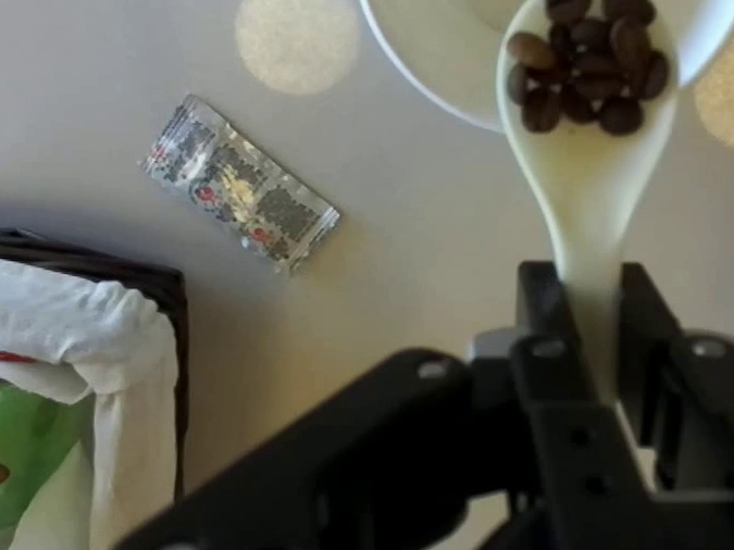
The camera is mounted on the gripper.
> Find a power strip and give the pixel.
There isn't a power strip in this view.
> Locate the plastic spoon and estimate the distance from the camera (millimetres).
<587, 187>, 153mm
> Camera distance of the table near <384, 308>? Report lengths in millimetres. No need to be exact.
Maybe 330mm.
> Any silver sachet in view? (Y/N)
Y
